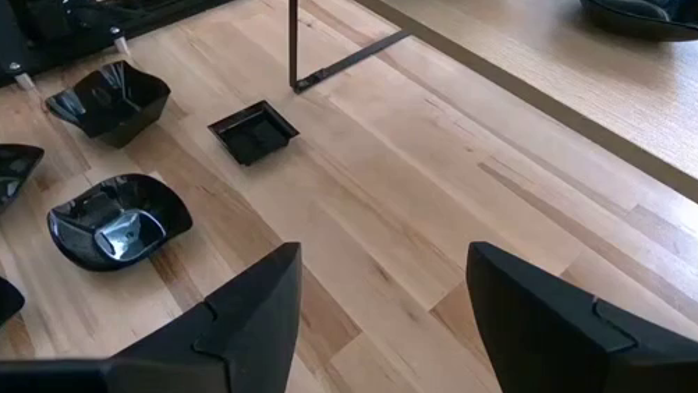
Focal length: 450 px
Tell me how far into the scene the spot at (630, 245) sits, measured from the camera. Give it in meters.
0.350 meters
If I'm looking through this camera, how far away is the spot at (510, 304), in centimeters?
8.3 centimeters
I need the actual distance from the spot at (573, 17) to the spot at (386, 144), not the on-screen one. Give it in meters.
0.187 meters
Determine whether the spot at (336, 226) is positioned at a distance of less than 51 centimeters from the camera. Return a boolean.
True
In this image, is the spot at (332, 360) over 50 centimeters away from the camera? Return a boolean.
False
